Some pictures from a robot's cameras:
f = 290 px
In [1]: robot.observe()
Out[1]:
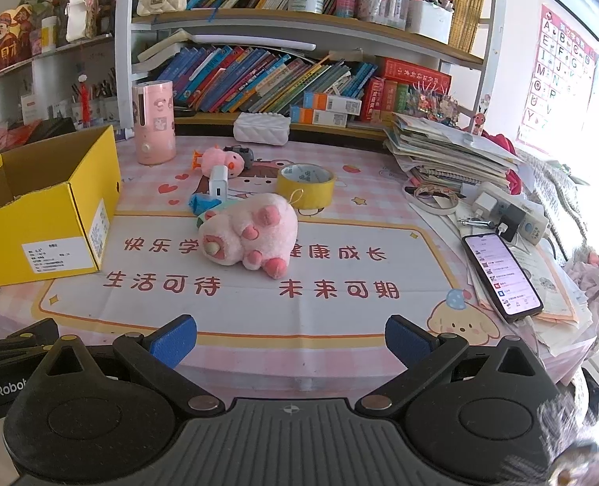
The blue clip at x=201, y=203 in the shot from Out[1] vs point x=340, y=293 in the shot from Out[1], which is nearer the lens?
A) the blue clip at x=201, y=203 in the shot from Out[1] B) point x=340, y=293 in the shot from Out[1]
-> B
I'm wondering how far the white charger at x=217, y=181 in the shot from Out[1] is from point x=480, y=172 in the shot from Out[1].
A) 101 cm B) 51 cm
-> B
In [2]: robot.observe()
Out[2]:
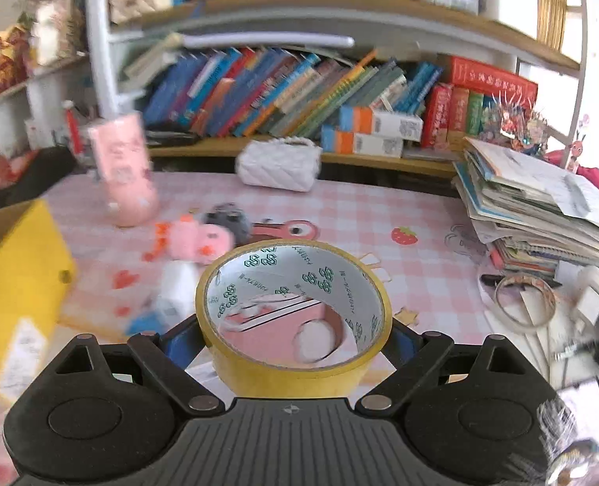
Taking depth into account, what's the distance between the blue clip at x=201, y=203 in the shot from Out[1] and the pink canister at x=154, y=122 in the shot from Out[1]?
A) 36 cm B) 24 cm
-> B
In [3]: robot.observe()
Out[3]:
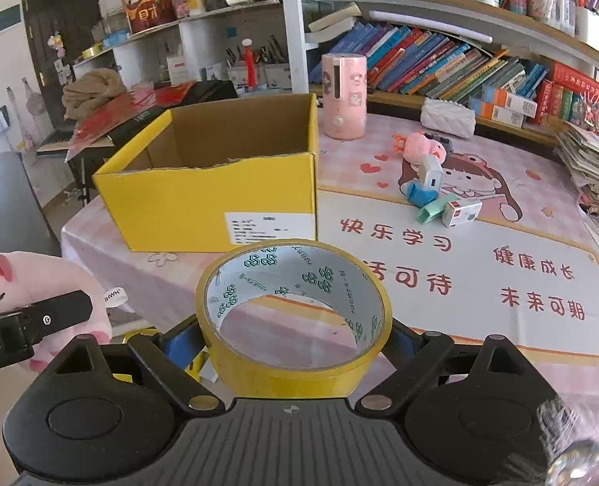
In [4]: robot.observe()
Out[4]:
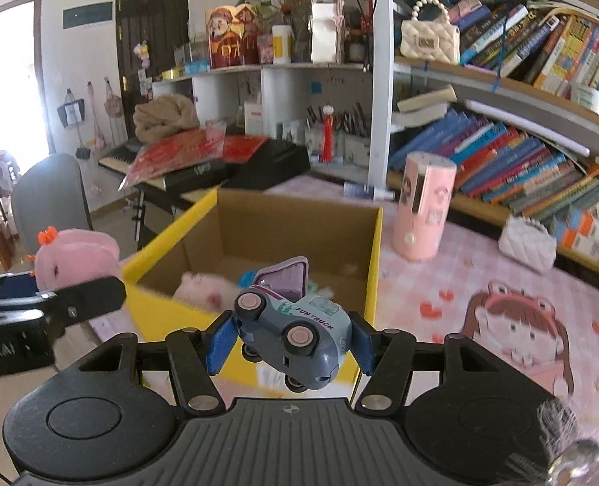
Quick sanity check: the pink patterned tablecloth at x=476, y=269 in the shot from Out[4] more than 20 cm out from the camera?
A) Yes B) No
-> A
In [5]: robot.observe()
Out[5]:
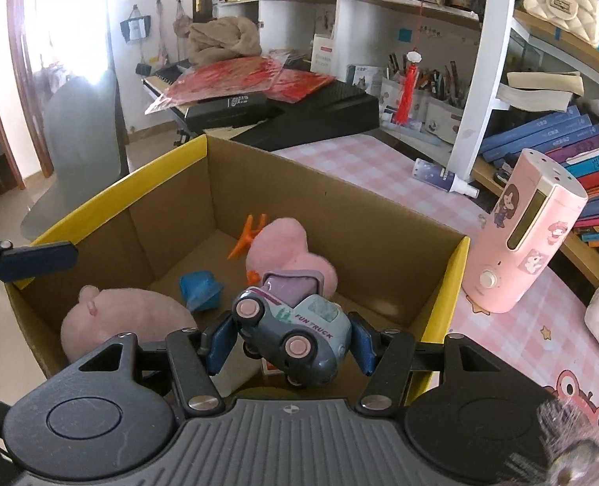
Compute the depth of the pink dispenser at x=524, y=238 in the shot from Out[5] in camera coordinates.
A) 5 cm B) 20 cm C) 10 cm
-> B
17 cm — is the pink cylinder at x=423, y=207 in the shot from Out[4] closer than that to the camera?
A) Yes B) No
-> B
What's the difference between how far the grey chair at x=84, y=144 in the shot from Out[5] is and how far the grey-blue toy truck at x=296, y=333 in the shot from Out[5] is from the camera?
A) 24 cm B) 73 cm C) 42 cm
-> B
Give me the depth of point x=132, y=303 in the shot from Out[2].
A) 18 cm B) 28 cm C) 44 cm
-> B
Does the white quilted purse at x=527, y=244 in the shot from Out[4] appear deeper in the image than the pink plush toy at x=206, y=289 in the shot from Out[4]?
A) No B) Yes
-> B
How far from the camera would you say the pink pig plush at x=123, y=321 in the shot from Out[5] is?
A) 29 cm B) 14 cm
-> B
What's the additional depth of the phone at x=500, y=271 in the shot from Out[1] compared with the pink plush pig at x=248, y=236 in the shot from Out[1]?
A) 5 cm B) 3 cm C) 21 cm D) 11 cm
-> A
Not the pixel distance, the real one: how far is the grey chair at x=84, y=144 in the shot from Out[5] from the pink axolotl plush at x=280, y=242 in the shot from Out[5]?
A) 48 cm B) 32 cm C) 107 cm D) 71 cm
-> C
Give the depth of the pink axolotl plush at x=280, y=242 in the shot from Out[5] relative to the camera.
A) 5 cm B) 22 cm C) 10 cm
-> B
